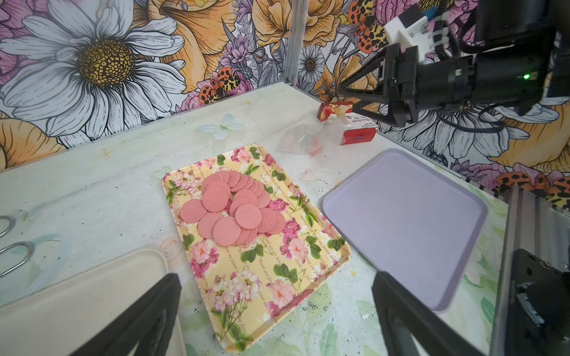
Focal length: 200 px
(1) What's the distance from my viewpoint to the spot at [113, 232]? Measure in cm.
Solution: About 30.9 cm from the camera.
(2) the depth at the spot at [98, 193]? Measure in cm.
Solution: Somewhere near 35.2 cm.
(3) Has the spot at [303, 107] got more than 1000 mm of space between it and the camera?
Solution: No
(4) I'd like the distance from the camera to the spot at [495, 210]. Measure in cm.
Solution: Its depth is about 42.1 cm.
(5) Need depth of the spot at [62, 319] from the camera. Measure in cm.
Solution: Estimated at 23.1 cm.
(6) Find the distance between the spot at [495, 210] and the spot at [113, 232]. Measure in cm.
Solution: Just about 72.2 cm.
